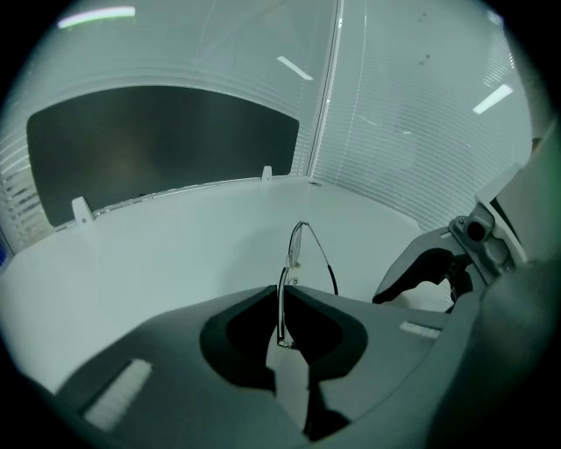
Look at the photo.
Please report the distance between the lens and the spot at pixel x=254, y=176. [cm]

Approximately 44.3 cm.

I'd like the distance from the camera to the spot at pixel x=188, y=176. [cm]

Approximately 27.9 cm.

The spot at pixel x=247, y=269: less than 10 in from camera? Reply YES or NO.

YES.

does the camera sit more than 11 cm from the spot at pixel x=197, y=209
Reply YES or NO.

YES.

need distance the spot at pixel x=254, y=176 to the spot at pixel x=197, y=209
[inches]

Approximately 10.0 in.

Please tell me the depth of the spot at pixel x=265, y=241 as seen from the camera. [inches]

Approximately 8.0 in.

